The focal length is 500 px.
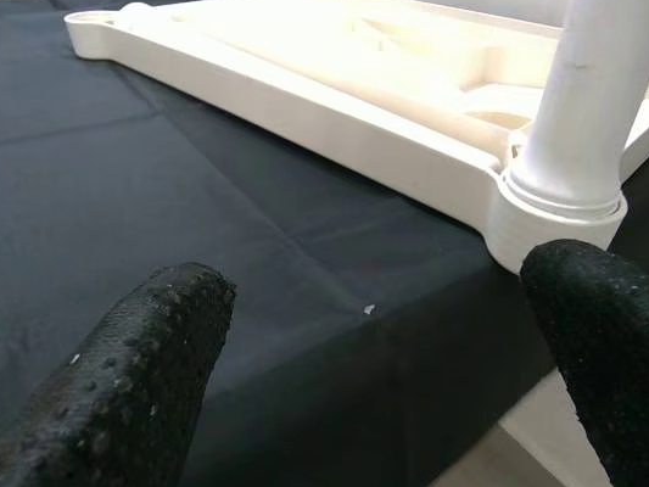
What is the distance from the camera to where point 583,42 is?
0.18 meters

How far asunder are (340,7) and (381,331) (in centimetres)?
56.0

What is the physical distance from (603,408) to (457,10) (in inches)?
23.65

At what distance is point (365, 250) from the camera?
237mm

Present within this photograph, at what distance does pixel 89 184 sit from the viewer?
28.5cm

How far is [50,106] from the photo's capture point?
385 mm

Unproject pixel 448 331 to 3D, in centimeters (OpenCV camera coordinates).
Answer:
(5.5, 3.8, 21.5)

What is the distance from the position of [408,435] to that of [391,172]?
144 mm

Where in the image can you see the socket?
[555, 206]

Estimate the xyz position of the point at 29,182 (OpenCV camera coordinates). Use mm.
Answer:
(-167, -36, 286)

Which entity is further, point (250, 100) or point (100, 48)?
point (100, 48)

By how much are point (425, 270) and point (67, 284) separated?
0.509 ft

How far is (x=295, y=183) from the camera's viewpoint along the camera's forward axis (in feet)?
0.96

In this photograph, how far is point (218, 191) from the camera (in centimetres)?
28.2

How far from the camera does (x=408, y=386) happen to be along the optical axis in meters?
0.21

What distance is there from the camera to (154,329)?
7.3cm

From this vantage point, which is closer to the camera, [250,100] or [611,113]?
[611,113]
